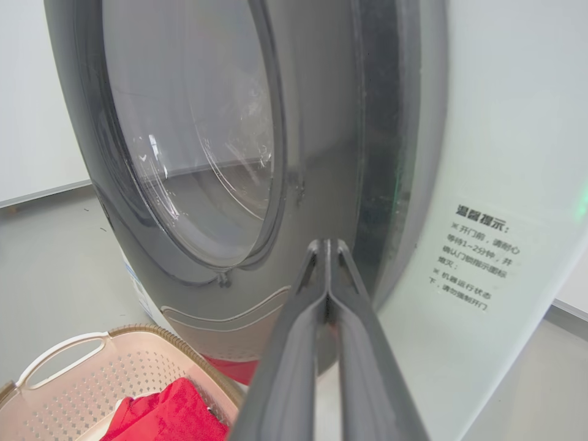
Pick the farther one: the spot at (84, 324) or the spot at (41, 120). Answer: spot at (41, 120)
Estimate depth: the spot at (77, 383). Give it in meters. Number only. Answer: 0.363
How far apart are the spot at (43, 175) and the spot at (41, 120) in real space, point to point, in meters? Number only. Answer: 0.152
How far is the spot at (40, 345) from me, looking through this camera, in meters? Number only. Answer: 0.532
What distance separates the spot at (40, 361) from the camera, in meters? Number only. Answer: 0.337
